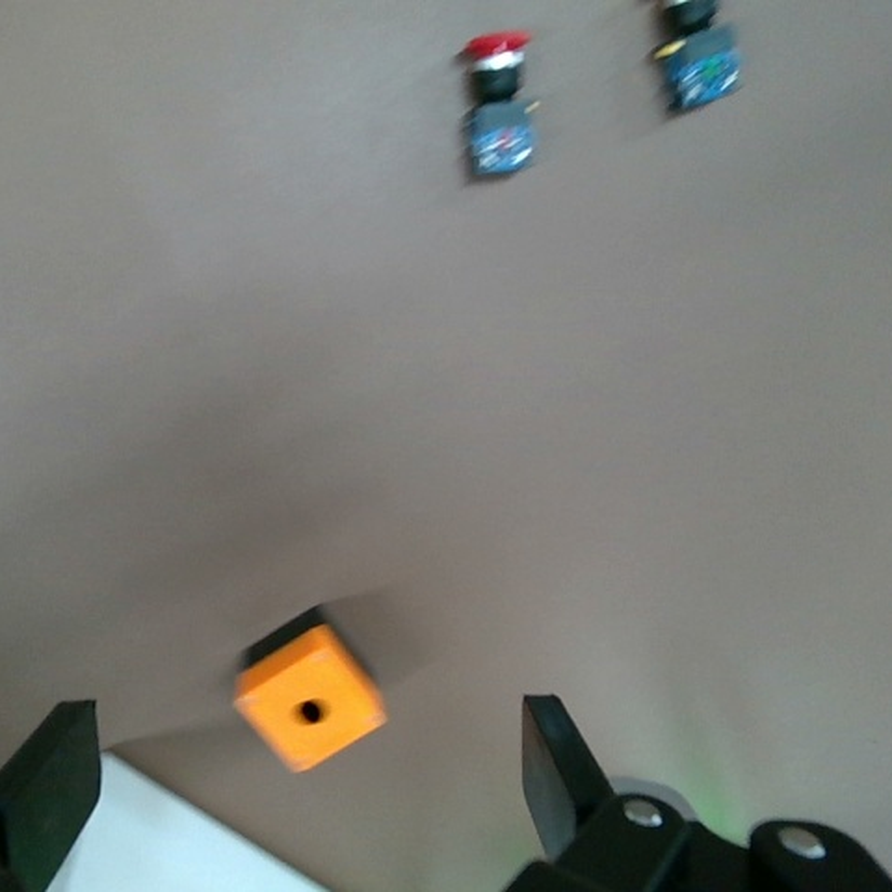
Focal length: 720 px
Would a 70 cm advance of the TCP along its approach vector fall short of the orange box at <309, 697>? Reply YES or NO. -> NO
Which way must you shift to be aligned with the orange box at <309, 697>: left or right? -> left
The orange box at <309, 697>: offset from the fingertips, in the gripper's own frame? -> left 1.9 cm; down 15.2 cm; forward 32.1 cm
